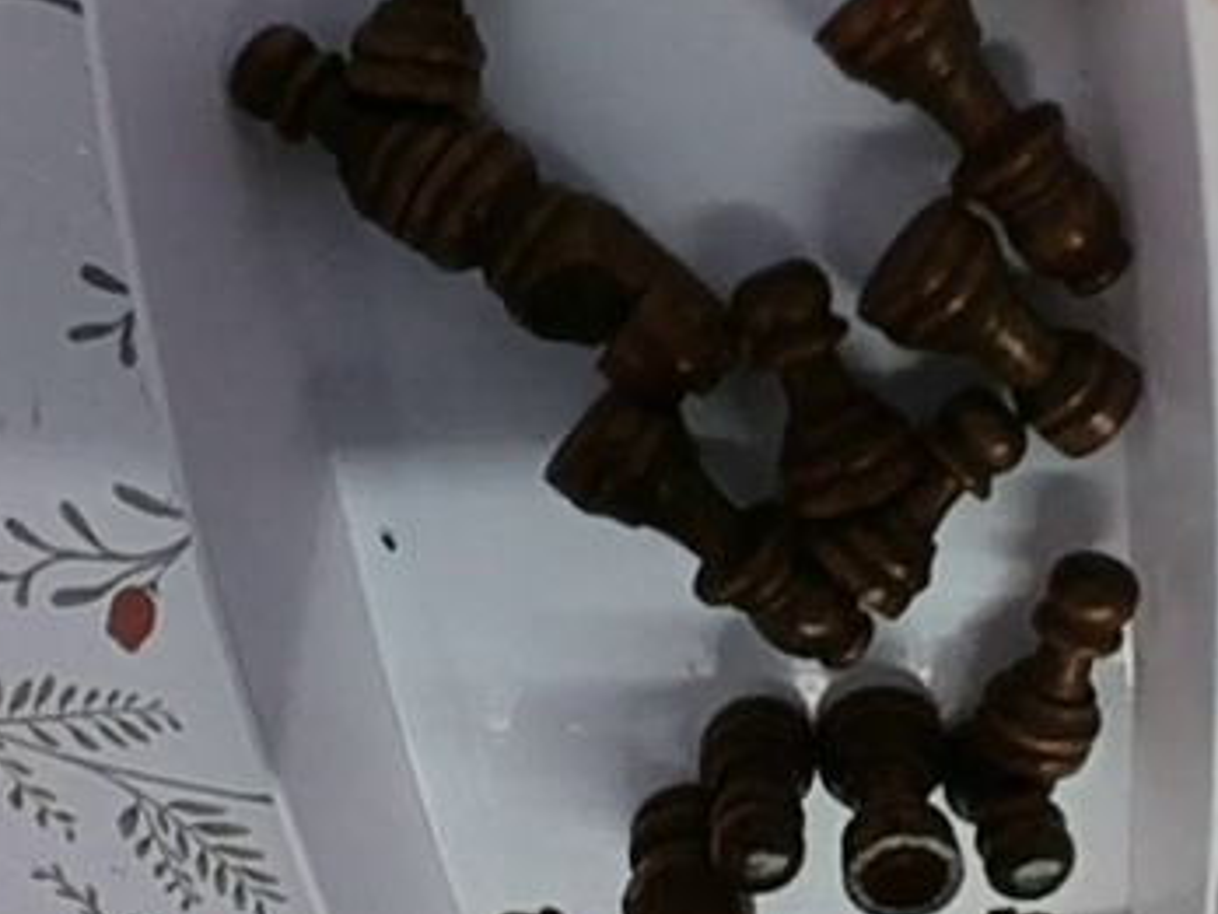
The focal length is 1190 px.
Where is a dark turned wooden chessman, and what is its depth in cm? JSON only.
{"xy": [943, 292], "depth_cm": 12.4}
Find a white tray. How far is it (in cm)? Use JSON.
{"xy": [477, 667], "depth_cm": 15.0}
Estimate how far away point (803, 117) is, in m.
0.133
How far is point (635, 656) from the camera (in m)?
0.150
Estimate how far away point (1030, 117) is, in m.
0.124
